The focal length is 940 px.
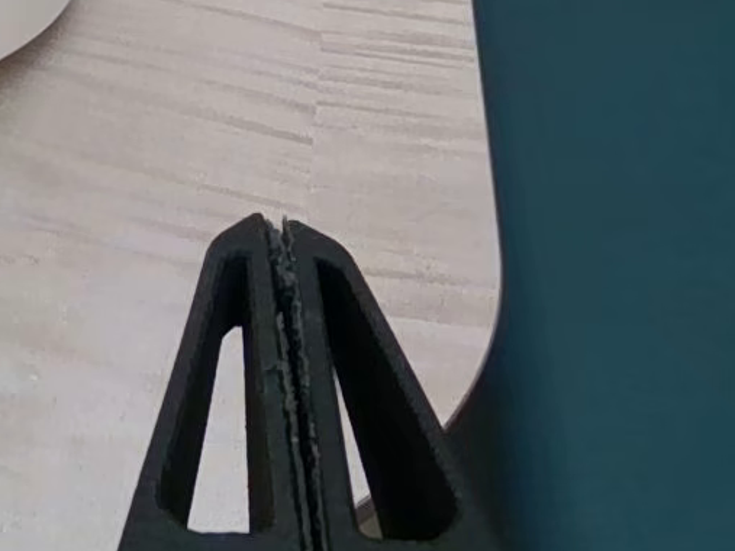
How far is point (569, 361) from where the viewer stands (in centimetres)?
72.4

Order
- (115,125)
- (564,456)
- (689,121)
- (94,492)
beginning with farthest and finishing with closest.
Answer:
1. (689,121)
2. (564,456)
3. (115,125)
4. (94,492)

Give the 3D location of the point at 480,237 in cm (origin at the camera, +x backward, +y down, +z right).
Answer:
(-34.2, -1.3, 3.8)

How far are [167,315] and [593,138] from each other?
27.55 inches

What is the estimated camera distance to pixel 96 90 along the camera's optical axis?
0.350 m

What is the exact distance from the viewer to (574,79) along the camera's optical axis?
976 millimetres

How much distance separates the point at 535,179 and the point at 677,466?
28.4 centimetres

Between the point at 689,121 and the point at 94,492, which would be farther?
the point at 689,121

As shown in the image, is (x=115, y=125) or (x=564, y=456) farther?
(x=564, y=456)

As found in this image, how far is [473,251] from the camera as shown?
33.7 cm

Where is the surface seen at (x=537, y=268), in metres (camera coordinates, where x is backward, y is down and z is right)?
(-0.783, -0.005, 0.130)

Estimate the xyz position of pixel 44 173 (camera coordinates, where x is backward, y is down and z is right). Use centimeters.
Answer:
(-31.4, -3.6, -11.3)

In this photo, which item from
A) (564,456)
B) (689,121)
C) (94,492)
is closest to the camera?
(94,492)

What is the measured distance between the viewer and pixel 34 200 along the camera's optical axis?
304 mm

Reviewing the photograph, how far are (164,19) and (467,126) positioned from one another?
0.134 meters

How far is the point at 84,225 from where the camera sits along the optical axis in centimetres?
30.2

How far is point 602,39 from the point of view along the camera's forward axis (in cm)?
103.4

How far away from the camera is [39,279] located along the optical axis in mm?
283

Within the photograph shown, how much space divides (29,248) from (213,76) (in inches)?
4.59

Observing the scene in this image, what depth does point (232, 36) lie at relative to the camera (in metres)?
0.390

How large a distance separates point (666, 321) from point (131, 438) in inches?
23.44

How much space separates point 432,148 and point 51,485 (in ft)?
0.645
